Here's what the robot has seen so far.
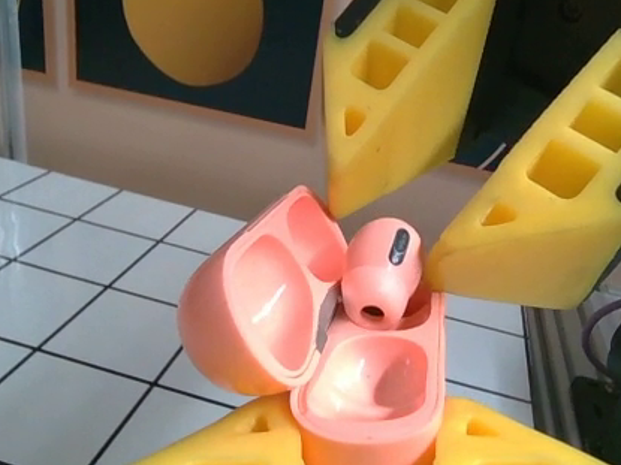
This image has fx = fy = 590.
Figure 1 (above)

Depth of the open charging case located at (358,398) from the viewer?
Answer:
8.9 cm
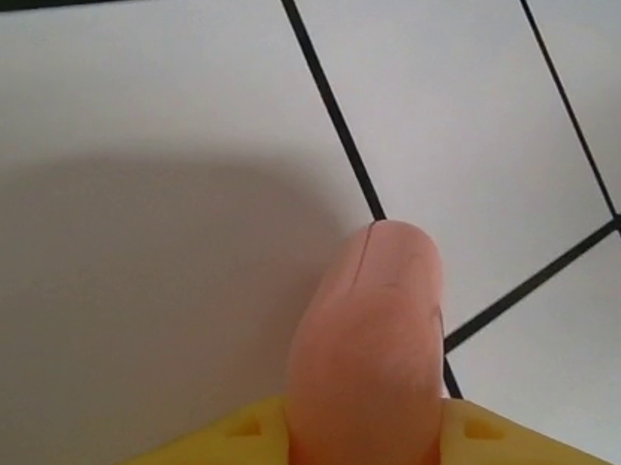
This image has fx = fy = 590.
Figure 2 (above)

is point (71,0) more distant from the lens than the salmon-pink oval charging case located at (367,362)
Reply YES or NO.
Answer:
YES
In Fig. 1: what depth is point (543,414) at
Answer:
49.0 cm
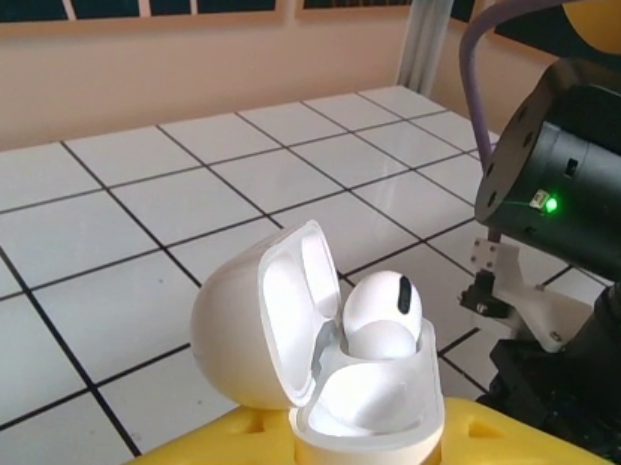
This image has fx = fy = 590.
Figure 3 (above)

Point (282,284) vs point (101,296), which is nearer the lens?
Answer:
point (282,284)
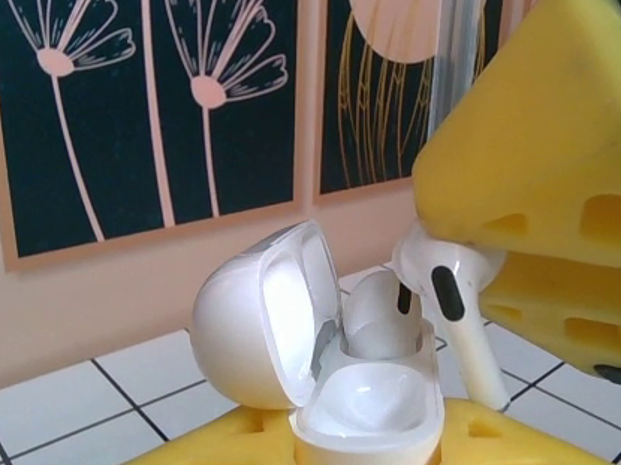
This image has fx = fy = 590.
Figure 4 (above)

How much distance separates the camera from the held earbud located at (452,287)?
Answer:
8.3 cm
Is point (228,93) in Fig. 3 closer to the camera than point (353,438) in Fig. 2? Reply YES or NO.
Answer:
NO
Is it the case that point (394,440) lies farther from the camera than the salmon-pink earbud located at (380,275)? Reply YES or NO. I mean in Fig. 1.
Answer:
NO
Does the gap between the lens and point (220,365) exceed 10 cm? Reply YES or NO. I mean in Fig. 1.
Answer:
NO
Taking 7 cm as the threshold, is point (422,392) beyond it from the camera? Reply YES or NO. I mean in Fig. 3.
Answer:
YES
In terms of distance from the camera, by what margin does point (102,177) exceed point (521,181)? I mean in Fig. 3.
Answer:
34.4 cm
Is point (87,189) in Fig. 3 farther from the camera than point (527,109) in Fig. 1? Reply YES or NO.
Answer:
YES
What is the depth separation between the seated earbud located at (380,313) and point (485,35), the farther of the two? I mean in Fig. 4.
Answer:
69.8 cm
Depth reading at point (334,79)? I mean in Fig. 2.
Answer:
14.7 cm
